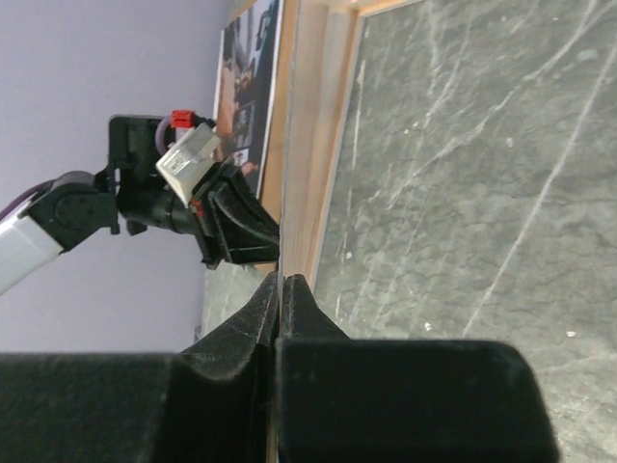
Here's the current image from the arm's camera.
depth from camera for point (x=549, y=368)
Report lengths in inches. About 8.4 inches.
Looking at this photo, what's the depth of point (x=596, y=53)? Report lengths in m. Estimated at 0.200 meters.
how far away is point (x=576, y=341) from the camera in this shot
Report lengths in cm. I'd estimate 20.2 centimeters.
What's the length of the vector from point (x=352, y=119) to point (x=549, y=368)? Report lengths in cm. ~26.1 centimeters
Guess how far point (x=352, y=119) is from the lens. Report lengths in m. Point (x=352, y=119) sits about 0.389 meters away.
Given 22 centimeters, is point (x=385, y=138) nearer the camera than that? Nope
